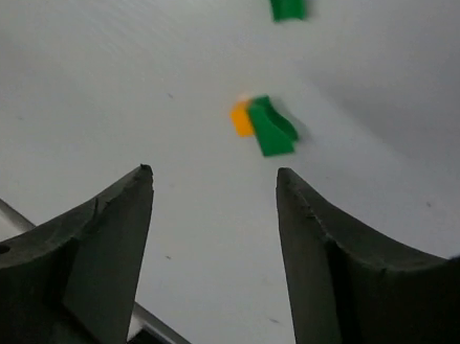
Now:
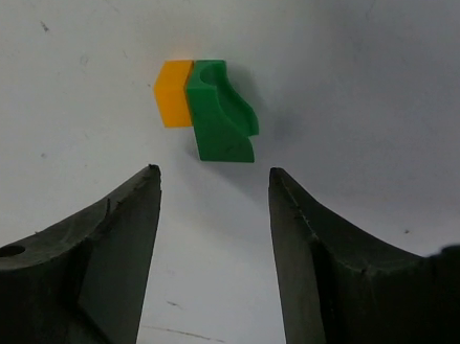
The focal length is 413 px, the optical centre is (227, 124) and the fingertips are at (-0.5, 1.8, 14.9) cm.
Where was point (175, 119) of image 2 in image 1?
[244, 131]
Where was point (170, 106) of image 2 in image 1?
[240, 123]
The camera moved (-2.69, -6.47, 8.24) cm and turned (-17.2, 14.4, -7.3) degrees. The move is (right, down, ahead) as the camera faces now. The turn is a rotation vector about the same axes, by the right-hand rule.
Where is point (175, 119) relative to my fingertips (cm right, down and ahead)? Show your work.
Same point in image 1: (244, 131)
Lens distortion: small
With the camera's turn undone = (244, 131) rotated by (17.2, -14.4, 7.3) degrees = (144, -3)
Parallax in y = -3 - 119 = -122 px
Pixels from centre = -3 - 124 = -127 px
Depth = (focal length * move down - pixels from centre * move ahead) / parallax = (413 * (-6.47) - (-127) * 8.24) / (-122) = (-2672.11 - (-1046.48)) / (-122) = -1625.63 / (-122) = 13.3 cm
Right of the camera = (x - centre x) * depth / focal length = (175 - 227) * 13.3 / 413 = -1.7 cm
Down from the camera = (y - centre y) * depth / focal length = (119 - 124) * 13.3 / 413 = -0.2 cm
From the fingertips = (right, down, depth) - fingertips = (-1.7, -0.2, 13.3) - (-0.5, 1.8, 14.9) = (-1.2, -2.0, -1.6) cm
Between the fingers? no
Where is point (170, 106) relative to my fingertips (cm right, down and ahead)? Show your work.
Same point in image 1: (240, 123)
Lens distortion: small
With the camera's turn undone = (240, 123) rotated by (17.2, -14.4, 7.3) degrees = (141, -12)
Parallax in y = -12 - 106 = -118 px
Pixels from centre = -12 - 124 = -136 px
Depth = (focal length * move down - pixels from centre * move ahead) / parallax = (413 * (-6.47) - (-136) * 8.24) / (-118) = (-2672.11 - (-1120.64)) / (-118) = -1551.47 / (-118) = 13.1 cm
Right of the camera = (x - centre x) * depth / focal length = (170 - 227) * 13.1 / 413 = -1.8 cm
Down from the camera = (y - centre y) * depth / focal length = (106 - 124) * 13.1 / 413 = -0.6 cm
From the fingertips = (right, down, depth) - fingertips = (-1.8, -0.6, 13.1) - (-0.5, 1.8, 14.9) = (-1.3, -2.4, -1.8) cm
Between the fingers? no
